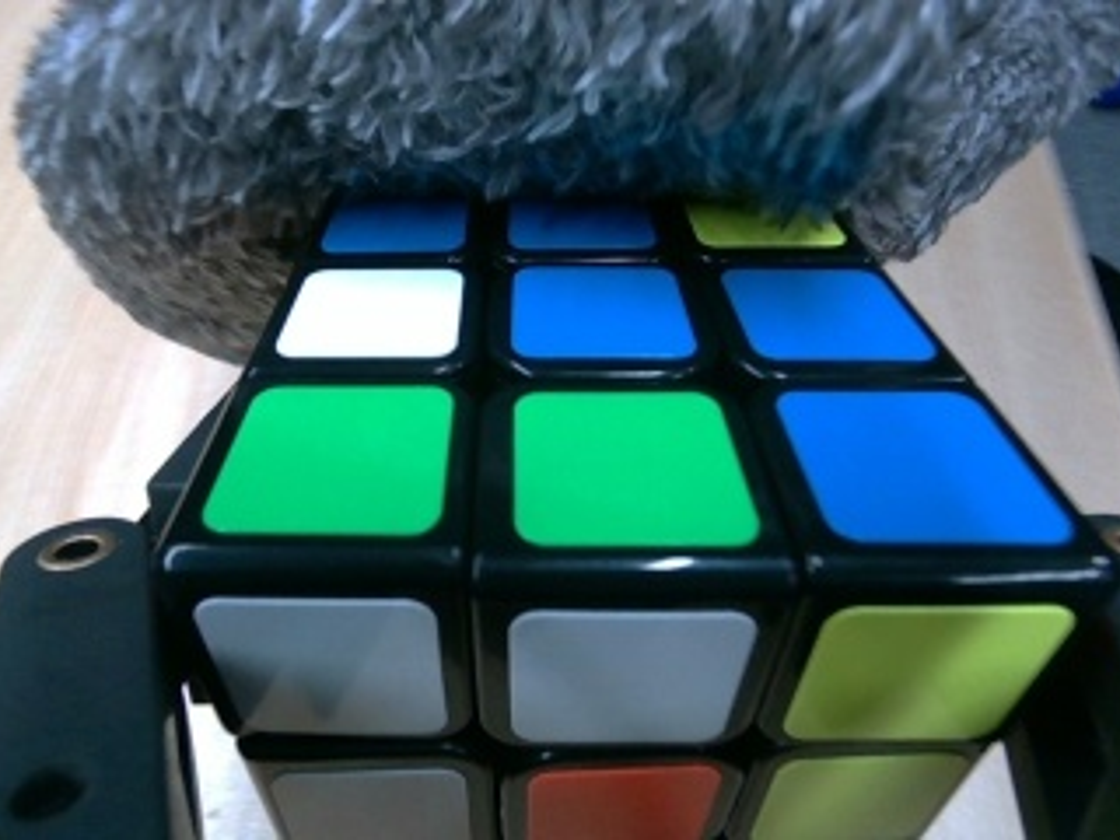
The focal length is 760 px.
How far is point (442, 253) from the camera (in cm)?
8.7
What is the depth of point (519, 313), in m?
0.081
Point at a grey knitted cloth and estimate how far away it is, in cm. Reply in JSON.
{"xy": [208, 110], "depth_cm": 8.4}
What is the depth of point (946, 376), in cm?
7.3
